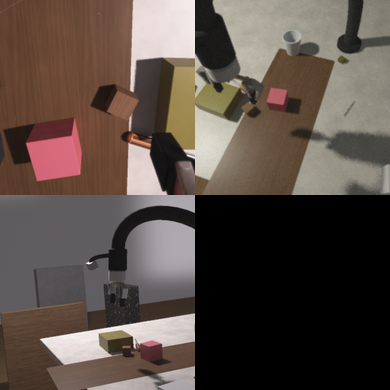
I'd like to know the distance between the screwdriver at 146,144 and the block at 55,149.
I get 12.0 cm.
camera to the block at 55,149 distance pls
About 29.5 cm from the camera.
The point at 42,96 and the point at 118,160: distance?
Around 13.7 cm.
Can you see whether the point at 41,8 or the point at 118,160 is farther from the camera?
Farther: the point at 118,160
Could you estimate how far the screwdriver at 146,144 is from the camera?
Maybe 33.8 cm.
